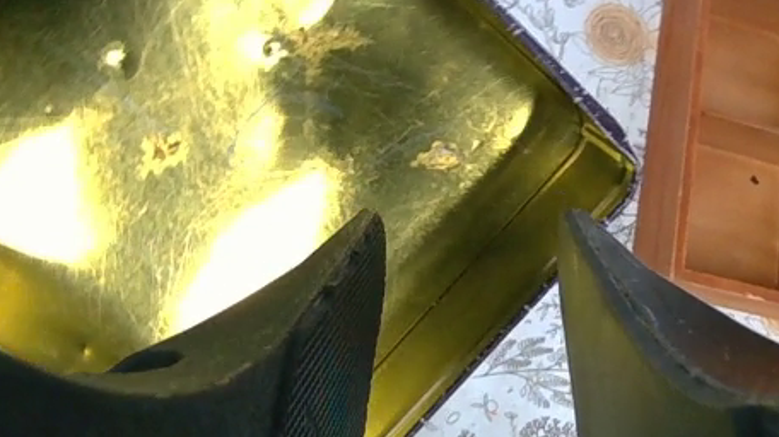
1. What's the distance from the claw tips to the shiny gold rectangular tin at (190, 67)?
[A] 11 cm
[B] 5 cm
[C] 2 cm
[A] 11 cm
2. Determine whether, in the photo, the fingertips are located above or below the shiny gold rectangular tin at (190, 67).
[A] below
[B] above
[A] below
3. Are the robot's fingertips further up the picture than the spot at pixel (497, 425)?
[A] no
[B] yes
[B] yes
